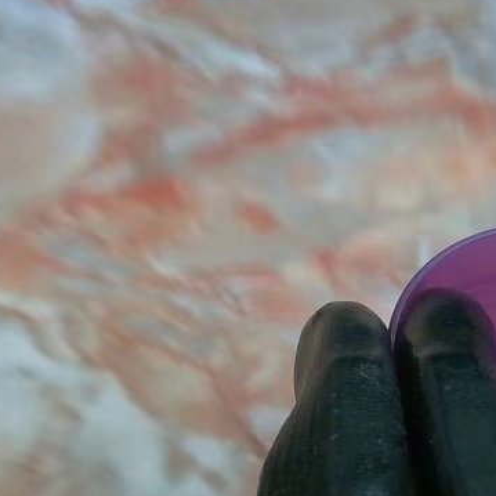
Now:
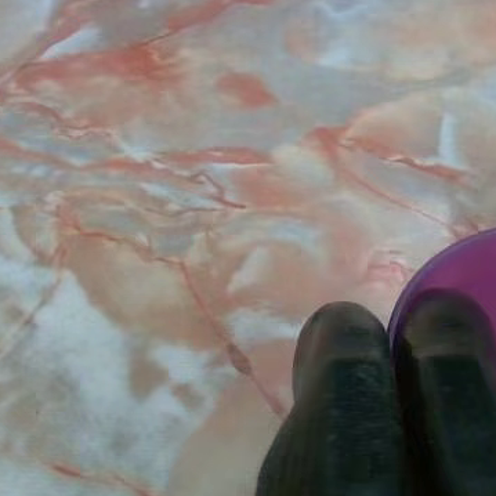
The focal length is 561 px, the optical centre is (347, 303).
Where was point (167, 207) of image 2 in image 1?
[194, 317]
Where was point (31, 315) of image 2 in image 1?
[78, 411]
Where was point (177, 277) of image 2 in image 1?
[203, 376]
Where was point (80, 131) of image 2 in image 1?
[118, 252]
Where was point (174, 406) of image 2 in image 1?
[204, 490]
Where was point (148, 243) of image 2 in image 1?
[178, 348]
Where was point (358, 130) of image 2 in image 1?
[351, 250]
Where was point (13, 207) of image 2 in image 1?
[61, 317]
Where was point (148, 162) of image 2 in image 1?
[176, 278]
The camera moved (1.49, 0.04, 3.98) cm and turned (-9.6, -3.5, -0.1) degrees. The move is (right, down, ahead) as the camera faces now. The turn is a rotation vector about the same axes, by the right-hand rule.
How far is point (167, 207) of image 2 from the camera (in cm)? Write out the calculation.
Same point in image 1: (194, 317)
Lens distortion: small
Corrected for the turn = (194, 317) rotated by (9.6, 3.5, 0.1) degrees = (229, 223)
Disparity in x = 229 − 167 = 62 px
Pixels from centre = 229 − 347 = -118 px
Depth = (focal length × move right − pixels from centre × move ahead) / disparity = (561 × 1.49 − (-118) × 3.98) / 62 = (835.89 − (-469.64)) / 62 = 1305.53 / 62 = 21.1 cm
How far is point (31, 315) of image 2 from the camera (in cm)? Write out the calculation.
Same point in image 1: (78, 411)
Lens distortion: small
Corrected for the turn = (78, 411) rotated by (9.6, 3.5, 0.1) degrees = (123, 314)
Disparity in x = 123 − 31 = 92 px
Pixels from centre = 123 − 347 = -224 px
Depth = (focal length × move right − pixels from centre × move ahead) / disparity = (561 × 1.49 − (-224) × 3.98) / 92 = (835.89 − (-891.52)) / 92 = 1727.41 / 92 = 18.8 cm
